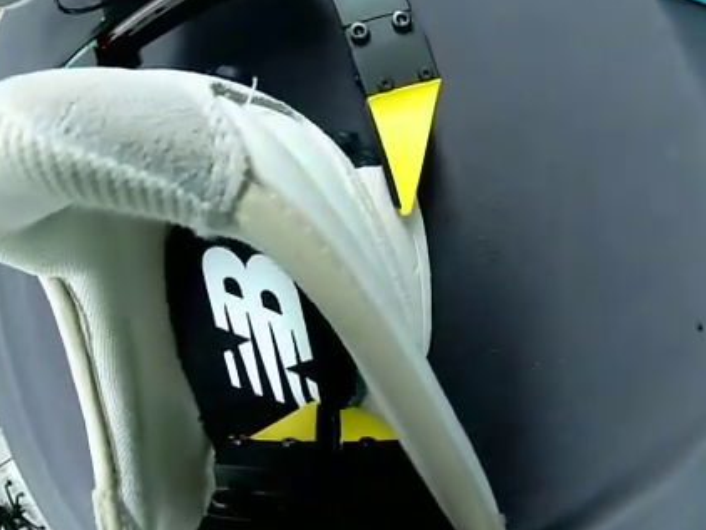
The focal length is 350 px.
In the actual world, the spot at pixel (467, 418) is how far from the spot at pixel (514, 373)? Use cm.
Approx. 2.5 centimeters
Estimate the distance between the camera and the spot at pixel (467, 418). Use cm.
Approx. 12.3 centimeters
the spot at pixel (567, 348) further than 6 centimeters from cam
Yes
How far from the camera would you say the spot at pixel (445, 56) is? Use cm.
Approx. 11.7 centimeters
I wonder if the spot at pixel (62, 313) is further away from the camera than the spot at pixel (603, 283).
No
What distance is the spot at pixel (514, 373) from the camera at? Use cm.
Approx. 11.9 centimeters
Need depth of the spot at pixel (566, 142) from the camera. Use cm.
Approx. 11.0 centimeters
